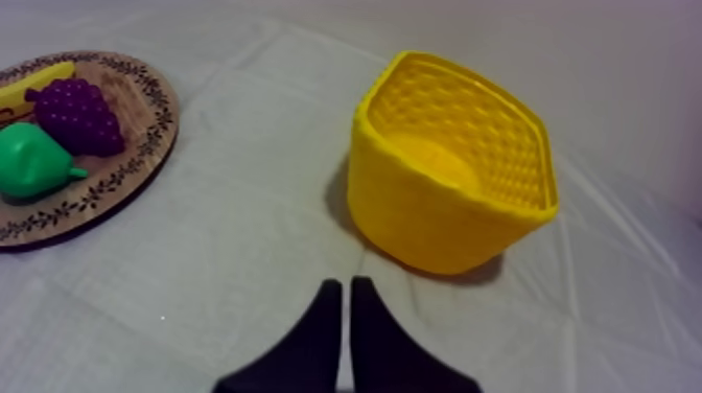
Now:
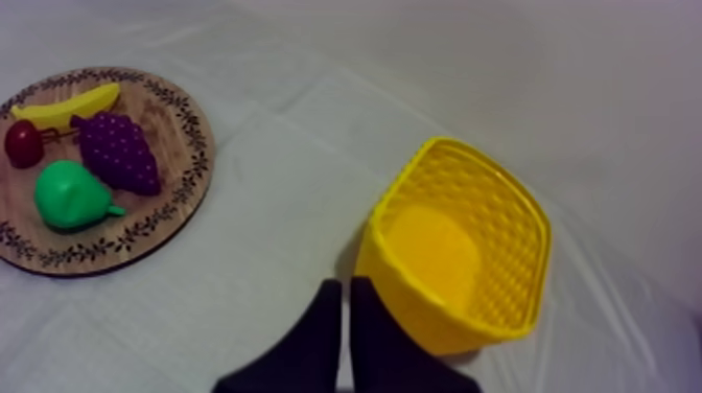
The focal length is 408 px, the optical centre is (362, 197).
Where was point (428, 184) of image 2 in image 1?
[407, 108]
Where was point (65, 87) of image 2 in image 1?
[19, 76]
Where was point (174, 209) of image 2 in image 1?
[141, 162]
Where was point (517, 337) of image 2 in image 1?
[544, 220]
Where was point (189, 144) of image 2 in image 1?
[151, 104]
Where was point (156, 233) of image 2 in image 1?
[123, 187]
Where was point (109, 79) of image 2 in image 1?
[63, 63]
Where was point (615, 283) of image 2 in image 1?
[618, 196]
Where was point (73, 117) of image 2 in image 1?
[28, 91]
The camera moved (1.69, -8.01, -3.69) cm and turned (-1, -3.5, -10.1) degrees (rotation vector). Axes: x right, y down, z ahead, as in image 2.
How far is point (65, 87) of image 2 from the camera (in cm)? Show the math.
Match in image 1: (19, 76)
Lens distortion: too large to triangulate
Depth by eye ≈ 40.1 cm
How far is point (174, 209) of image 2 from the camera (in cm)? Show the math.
Match in image 1: (141, 162)
Lens distortion: too large to triangulate
Depth by eye ≈ 36.6 cm
